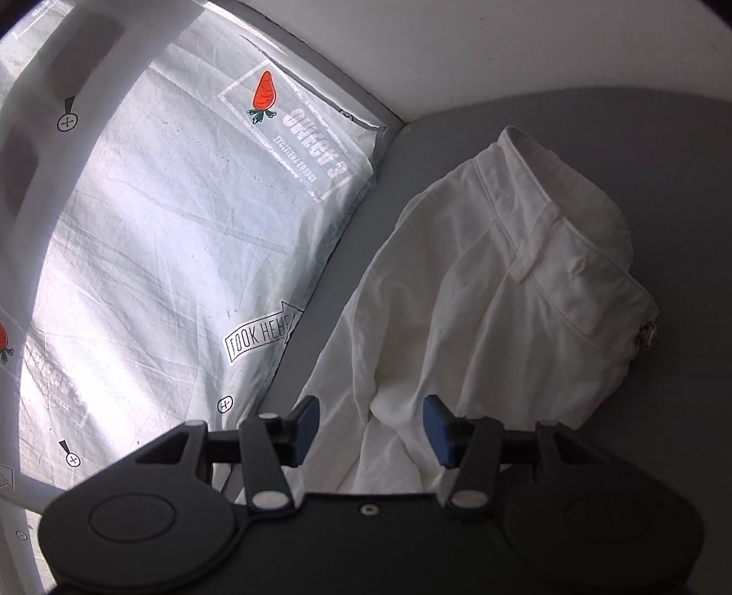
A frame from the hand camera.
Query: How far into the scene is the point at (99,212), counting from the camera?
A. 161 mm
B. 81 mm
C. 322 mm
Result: C
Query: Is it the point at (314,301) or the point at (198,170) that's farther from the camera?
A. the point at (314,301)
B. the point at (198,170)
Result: A
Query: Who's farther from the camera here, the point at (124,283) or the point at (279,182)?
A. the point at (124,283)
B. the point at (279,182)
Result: B
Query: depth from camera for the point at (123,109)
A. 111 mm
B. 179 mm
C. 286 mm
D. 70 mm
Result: C
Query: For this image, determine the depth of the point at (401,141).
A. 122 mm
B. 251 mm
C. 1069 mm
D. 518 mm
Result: D
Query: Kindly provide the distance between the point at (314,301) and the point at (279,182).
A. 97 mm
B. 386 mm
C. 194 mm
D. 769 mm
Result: C
